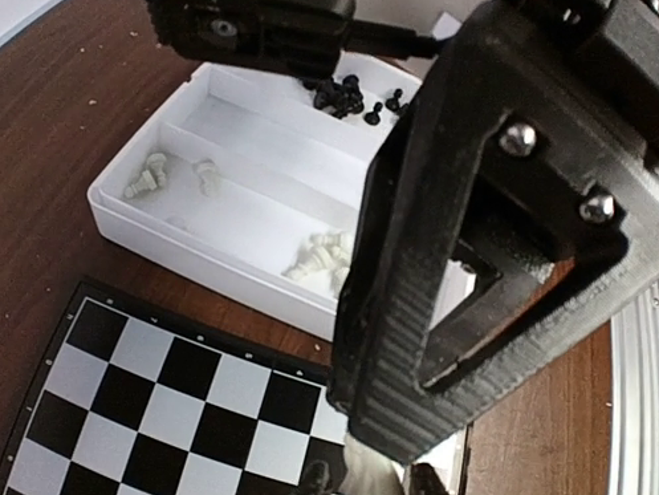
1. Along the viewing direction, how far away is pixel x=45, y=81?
about 0.351m
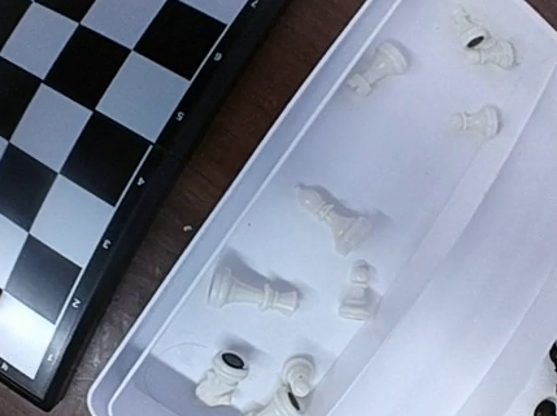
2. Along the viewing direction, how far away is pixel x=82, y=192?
about 0.182m
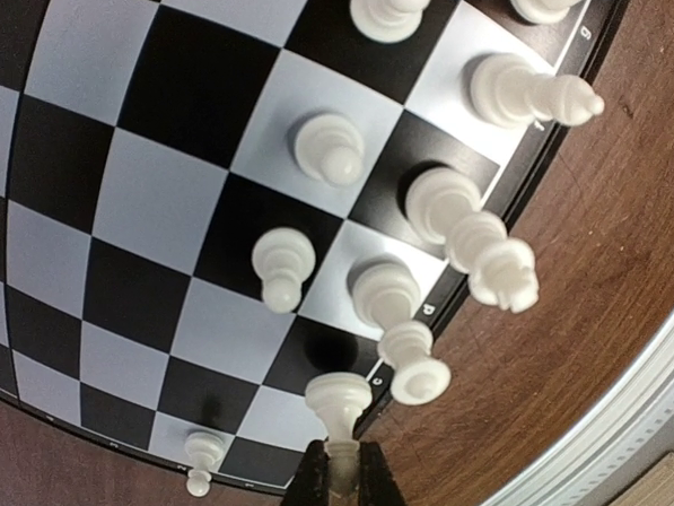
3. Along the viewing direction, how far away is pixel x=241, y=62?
about 0.077m
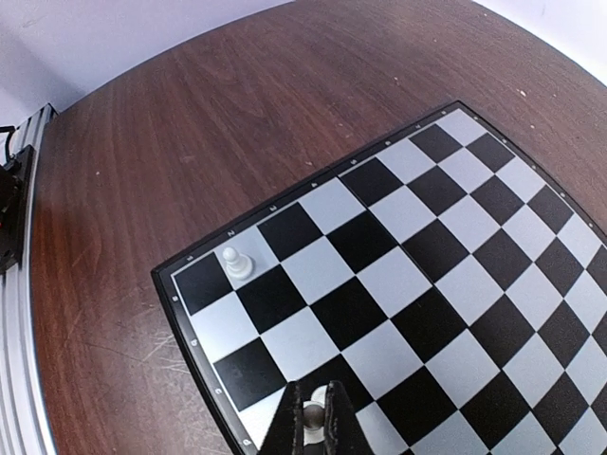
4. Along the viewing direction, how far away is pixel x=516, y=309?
about 0.155m
